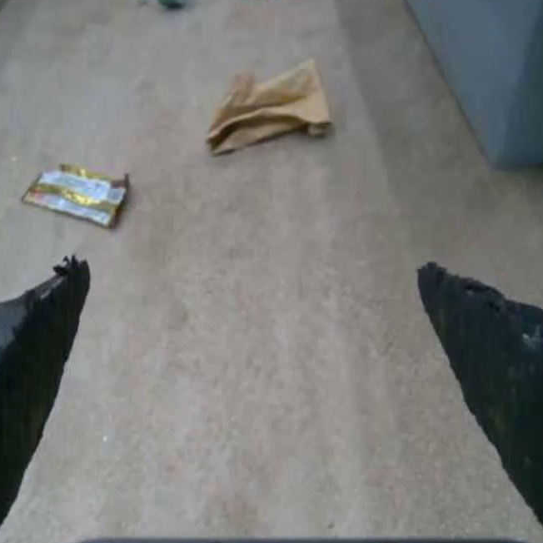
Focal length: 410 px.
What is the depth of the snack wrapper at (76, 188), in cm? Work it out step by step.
Physical size ≈ 7.5 cm
Endpoints: (69, 215), (83, 168)
Size in the image = √((83 − 69)² + (215 − 168)²) = 49 px
Distance = focal length × physical size ÷ size in the image = 410 × 7.5 ÷ 49 = 62.8 cm
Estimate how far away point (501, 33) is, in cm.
43.6
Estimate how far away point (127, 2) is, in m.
1.052
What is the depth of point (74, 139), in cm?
73.6
